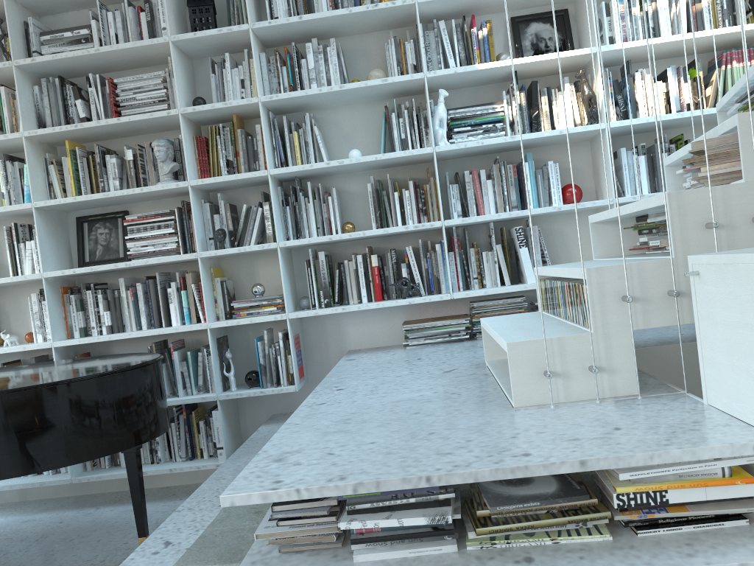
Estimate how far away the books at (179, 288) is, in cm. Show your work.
Edge pixels: (180, 270), (184, 324)
True size ≈ 29.7 cm
Size in the image = √((184 − 180)² + (324 − 270)²) = 54 px
Focal length ≈ 650 px
Distance from the camera = focal length × true size / size in the image = 650 × 29.7 / 54 = 357.5 cm
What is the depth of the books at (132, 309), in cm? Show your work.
Edge pixels: (130, 288), (135, 331)
True size ≈ 23.7 cm
Size in the image = √((135 − 130)² + (331 − 288)²) = 43 px
Distance from the camera = focal length × true size / size in the image = 650 × 23.7 / 43 = 358.3 cm
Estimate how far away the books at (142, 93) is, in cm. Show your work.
Edge pixels: (118, 95), (167, 90)
True size ≈ 26.6 cm
Size in the image = √((167 − 118)² + (95 − 90)²) = 49 px
Distance from the camera = focal length × true size / size in the image = 650 × 26.6 / 49 = 352.9 cm
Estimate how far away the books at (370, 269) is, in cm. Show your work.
Edge pixels: (369, 245), (373, 301)
True size ≈ 29.9 cm
Size in the image = √((373 − 369)² + (301 − 245)²) = 56 px
Distance from the camera = focal length × true size / size in the image = 650 × 29.9 / 56 = 347.1 cm
